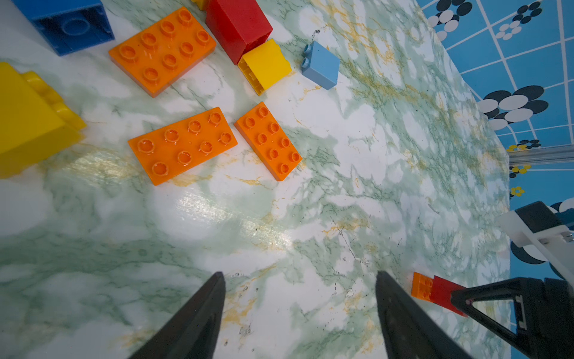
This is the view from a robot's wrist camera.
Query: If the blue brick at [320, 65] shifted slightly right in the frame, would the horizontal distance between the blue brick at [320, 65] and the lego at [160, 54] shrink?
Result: no
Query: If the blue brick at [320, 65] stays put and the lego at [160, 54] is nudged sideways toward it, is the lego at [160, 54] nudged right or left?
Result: right
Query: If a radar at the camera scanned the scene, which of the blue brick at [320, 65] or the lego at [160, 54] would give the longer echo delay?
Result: the blue brick
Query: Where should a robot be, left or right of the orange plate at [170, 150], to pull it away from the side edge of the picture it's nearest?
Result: right
